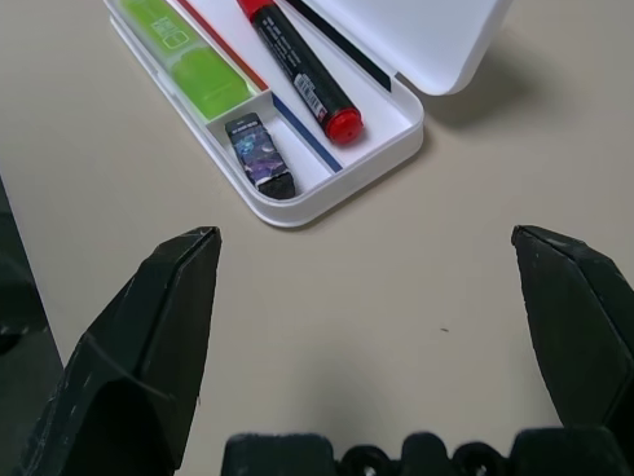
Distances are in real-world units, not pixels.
distance from the spot at pixel 10,52 to the spot at pixel 606,340: 330 millimetres
distance from camera to the spot at pixel 10,52: 291 millimetres
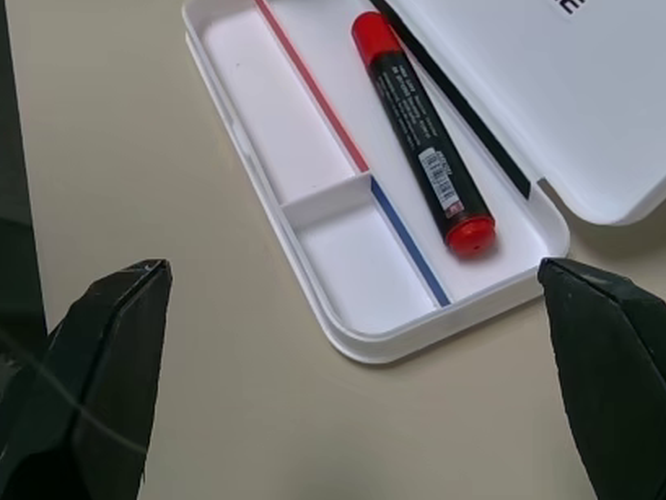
distance from the spot at pixel 399,157 to the spot at pixel 367,323: 71 millimetres
distance from camera to the spot at pixel 492,214: 231 millimetres
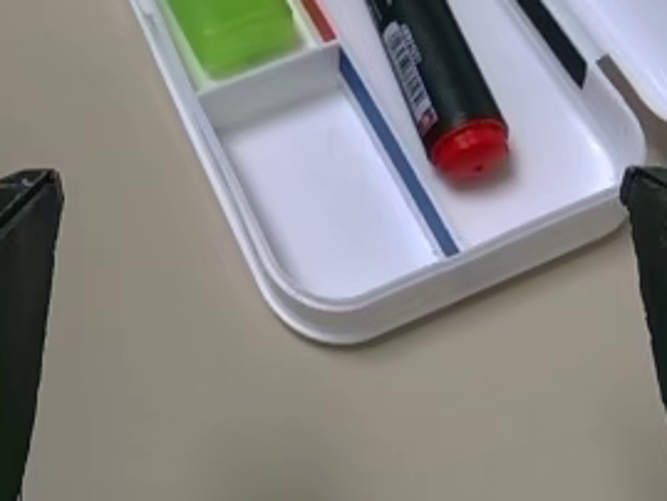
distance from the spot at pixel 221,60 to the spot at pixel 273,447: 89 millimetres
distance from camera to the spot at pixel 273,447: 196 millimetres
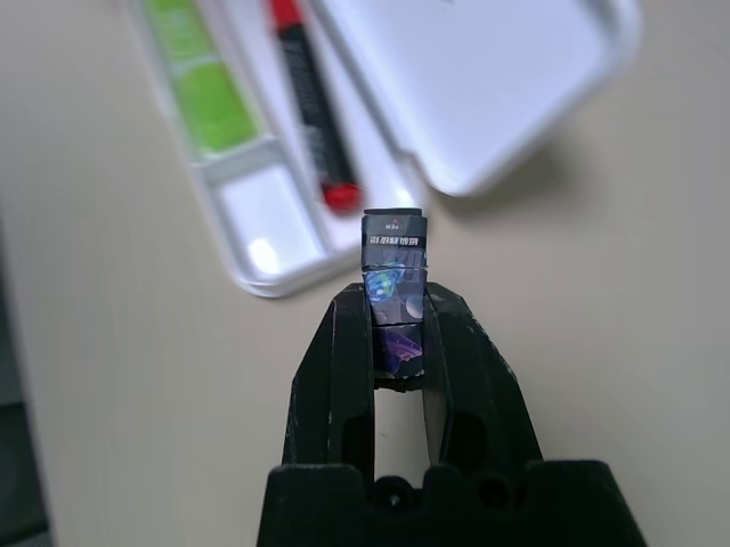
distance from the spot at pixel 460,454 to the spot at pixel 492,261: 127 millimetres
distance from camera to the spot at pixel 321,153: 192 millimetres
